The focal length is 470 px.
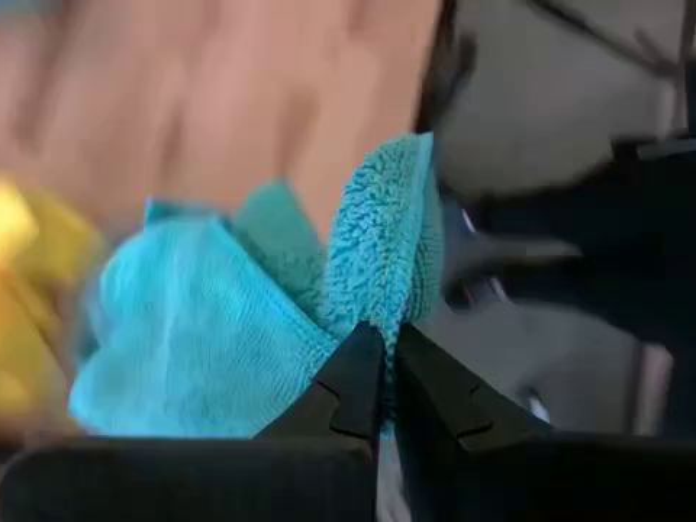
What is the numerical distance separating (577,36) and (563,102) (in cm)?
26.0

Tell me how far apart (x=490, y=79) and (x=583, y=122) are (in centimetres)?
43.8

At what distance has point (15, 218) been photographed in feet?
1.042

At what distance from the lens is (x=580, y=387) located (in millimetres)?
1661

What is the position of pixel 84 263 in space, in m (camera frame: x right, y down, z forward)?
(-0.208, 0.002, 0.367)

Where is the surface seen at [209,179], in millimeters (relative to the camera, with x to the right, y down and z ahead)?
(-124, -73, 418)

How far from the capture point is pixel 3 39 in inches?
14.21

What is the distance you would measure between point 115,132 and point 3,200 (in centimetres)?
10.5

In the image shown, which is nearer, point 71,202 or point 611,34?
point 71,202

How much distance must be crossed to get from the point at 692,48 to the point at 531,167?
1030mm

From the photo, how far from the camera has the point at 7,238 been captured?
0.312 metres

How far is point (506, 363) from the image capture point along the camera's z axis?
1.542m

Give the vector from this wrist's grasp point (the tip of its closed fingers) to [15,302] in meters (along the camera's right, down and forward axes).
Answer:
(-0.246, 0.009, 0.220)

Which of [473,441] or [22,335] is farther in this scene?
[22,335]

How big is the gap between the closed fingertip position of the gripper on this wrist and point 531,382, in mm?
1638

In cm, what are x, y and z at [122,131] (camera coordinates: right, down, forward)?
(-18.9, -10.9, 39.2)

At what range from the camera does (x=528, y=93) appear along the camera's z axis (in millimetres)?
1644

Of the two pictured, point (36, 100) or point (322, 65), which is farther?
point (322, 65)

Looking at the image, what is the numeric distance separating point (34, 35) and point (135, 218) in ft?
0.529

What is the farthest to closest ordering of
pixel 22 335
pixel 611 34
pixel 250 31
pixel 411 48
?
pixel 611 34 → pixel 411 48 → pixel 250 31 → pixel 22 335

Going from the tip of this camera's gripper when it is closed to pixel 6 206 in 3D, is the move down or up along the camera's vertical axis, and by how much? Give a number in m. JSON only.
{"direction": "up", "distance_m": 0.058}

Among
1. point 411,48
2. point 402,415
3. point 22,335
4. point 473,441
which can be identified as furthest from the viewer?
point 411,48

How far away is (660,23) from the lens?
1902mm

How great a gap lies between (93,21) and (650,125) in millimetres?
2103

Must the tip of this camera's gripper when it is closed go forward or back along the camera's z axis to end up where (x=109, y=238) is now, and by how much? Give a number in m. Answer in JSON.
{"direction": "forward", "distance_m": 0.277}

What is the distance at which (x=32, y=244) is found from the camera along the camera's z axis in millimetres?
324

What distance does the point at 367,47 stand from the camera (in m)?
0.477
